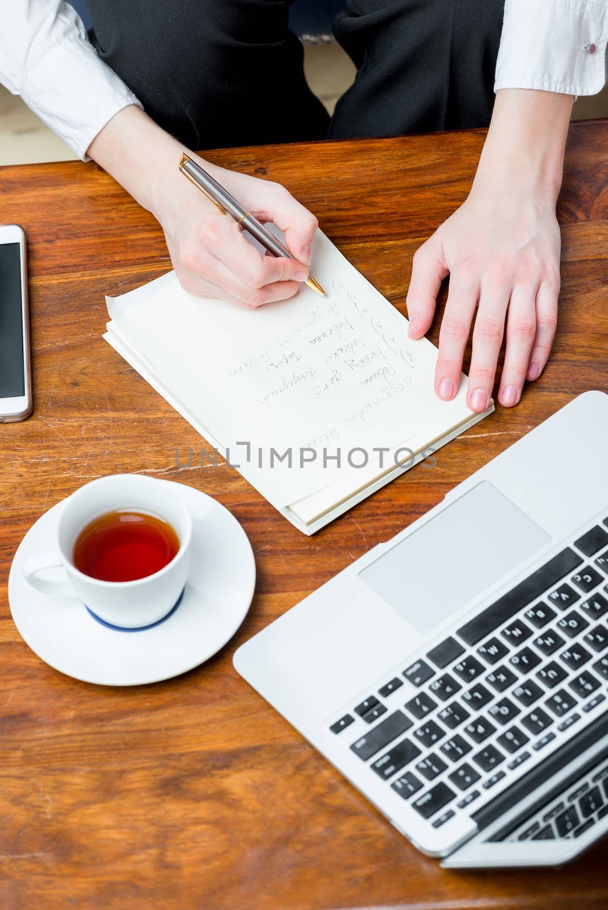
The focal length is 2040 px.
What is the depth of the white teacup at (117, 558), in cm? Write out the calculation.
Edge pixels: (161, 480), (92, 615)
Actual span ≈ 9.5 cm
Apparent span = √((161 - 92)² + (615 - 480)²) = 152 px
Distance from the camera = focal length · actual span / apparent span = 2040 · 9.5 / 152 = 127.5 cm
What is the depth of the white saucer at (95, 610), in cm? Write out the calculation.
Edge pixels: (7, 583), (255, 583)
Actual span ≈ 15.7 cm
Apparent span = 255 - 7 = 248 px
Distance from the camera = focal length · actual span / apparent span = 2040 · 15.7 / 248 = 129.1 cm
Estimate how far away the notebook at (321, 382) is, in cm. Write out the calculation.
Edge pixels: (164, 274), (378, 490)
Actual span ≈ 20.7 cm
Apparent span = √((378 - 164)² + (490 - 274)²) = 304 px
Distance from the camera = focal length · actual span / apparent span = 2040 · 20.7 / 304 = 138.9 cm
